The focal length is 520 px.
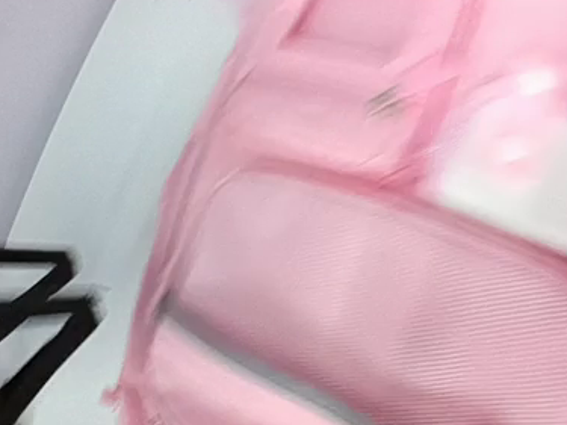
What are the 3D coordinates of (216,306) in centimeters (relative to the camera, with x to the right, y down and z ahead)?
(-3.4, 4.8, 26.2)

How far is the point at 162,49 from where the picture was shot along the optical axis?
1.754ft

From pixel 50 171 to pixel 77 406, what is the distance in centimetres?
28.5

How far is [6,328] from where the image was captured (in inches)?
7.45

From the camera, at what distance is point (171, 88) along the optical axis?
1.653 feet

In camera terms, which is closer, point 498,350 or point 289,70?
point 498,350

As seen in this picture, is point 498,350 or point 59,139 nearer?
point 498,350

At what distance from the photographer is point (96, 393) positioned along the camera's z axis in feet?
1.417

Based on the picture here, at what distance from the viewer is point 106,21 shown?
62.3 cm

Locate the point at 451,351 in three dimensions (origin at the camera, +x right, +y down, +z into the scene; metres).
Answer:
(0.069, 0.056, 0.201)

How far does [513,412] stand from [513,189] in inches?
3.57

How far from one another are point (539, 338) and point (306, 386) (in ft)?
0.339

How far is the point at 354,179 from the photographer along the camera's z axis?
248mm

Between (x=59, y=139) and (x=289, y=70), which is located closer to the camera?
(x=289, y=70)

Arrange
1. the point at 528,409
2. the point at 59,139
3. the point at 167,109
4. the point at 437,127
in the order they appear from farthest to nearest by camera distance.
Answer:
1. the point at 59,139
2. the point at 167,109
3. the point at 437,127
4. the point at 528,409

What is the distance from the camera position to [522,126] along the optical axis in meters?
0.210

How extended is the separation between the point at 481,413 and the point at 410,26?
19.3 centimetres

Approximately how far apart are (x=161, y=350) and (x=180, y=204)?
0.087 m

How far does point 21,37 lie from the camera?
564 mm

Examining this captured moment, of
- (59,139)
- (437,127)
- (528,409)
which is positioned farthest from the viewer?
(59,139)

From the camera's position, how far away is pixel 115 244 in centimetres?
47.7

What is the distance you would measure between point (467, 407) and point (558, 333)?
47 mm

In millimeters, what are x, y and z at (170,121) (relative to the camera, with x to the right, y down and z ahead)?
(-109, -88, 490)
